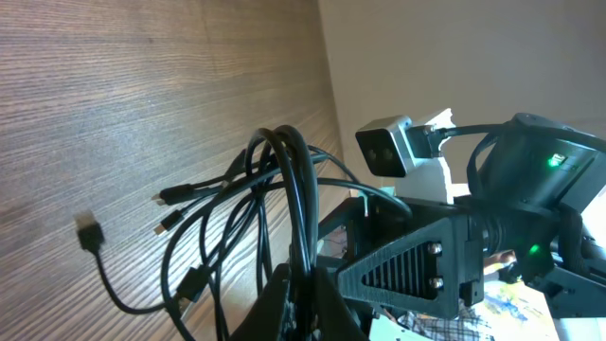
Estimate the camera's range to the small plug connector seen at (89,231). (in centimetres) 25
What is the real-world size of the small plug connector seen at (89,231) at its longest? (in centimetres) 3
